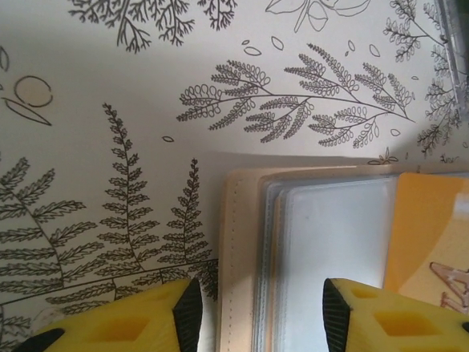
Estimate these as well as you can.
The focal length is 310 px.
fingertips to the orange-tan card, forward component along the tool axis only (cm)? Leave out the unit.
2.7
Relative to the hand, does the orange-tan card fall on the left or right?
right
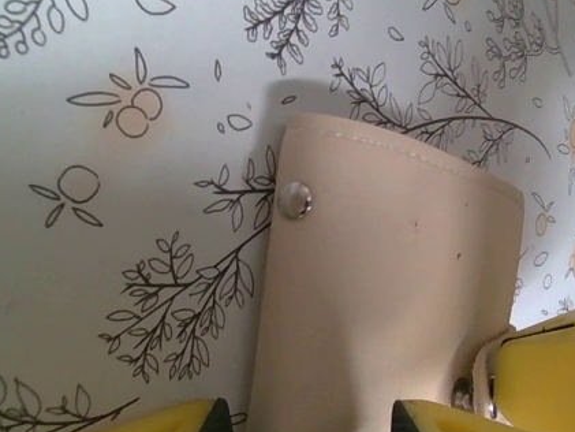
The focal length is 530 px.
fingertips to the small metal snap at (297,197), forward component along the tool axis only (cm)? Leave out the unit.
1.7
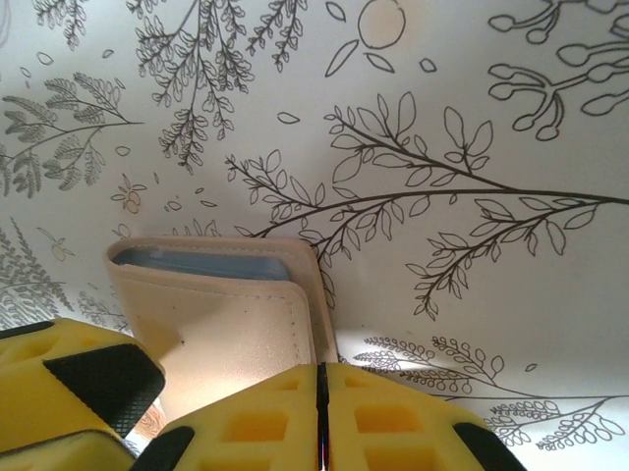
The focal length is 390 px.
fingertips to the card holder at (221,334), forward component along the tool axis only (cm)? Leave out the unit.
1.6
